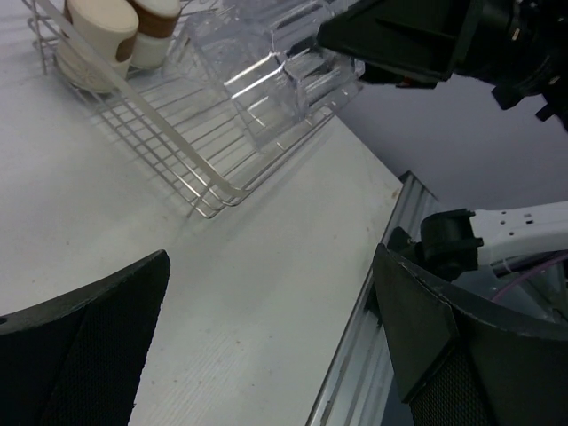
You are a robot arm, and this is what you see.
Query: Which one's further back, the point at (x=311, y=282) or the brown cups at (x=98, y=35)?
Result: the point at (x=311, y=282)
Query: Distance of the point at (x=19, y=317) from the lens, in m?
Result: roughly 0.079 m
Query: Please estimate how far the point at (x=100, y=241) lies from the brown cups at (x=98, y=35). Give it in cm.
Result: roughly 20.5 cm
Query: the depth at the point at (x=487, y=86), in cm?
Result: roughly 63.8 cm
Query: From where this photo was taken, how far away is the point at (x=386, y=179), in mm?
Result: roughly 729 mm
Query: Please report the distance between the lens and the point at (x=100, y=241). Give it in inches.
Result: roughly 13.6 in
